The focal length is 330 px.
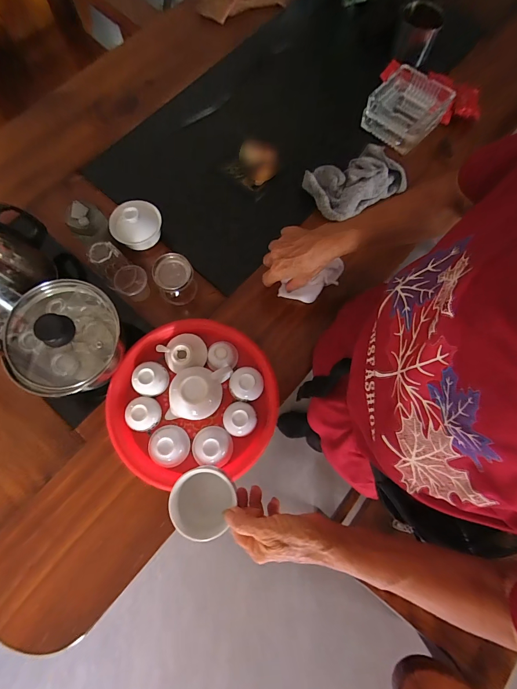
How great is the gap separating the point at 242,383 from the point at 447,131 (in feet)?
2.236

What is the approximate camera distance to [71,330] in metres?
0.443

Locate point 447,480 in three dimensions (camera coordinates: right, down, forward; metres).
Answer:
(0.160, 0.115, 0.279)

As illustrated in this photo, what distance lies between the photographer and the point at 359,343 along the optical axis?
40.2 cm

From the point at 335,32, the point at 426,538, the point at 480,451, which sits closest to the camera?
the point at 480,451

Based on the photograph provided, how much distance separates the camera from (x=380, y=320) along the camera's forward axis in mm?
339

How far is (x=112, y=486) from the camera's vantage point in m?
0.489

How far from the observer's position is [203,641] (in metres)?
1.037

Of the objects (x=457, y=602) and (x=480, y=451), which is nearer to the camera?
(x=480, y=451)

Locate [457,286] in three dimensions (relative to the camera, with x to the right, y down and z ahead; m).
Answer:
(0.150, -0.043, 0.249)

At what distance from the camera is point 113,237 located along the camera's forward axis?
21.47 inches

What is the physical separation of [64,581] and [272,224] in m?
0.672

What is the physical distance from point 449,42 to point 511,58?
135 mm

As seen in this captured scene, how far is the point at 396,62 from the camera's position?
0.700 metres

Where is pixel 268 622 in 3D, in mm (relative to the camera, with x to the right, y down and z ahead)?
(31, 896, 1063)

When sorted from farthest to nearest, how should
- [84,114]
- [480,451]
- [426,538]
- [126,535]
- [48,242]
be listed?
[84,114] > [48,242] > [126,535] > [426,538] > [480,451]

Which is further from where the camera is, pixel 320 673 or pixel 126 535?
pixel 320 673

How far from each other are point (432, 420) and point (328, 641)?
1.221 metres

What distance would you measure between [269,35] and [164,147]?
38.9cm

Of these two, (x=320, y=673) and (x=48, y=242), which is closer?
(x=48, y=242)

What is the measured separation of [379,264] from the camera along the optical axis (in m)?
0.590

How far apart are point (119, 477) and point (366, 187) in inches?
25.28

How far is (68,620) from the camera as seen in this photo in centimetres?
45.2
